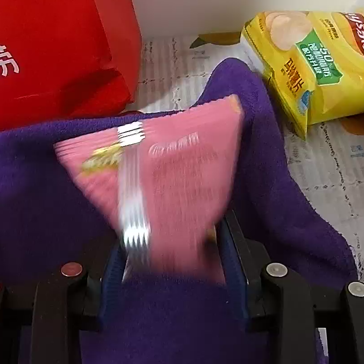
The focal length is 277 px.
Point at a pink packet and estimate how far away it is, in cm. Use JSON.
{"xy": [164, 164], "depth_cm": 9.4}
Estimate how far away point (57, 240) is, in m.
0.177
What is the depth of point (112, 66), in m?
0.180
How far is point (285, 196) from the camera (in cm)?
14.7
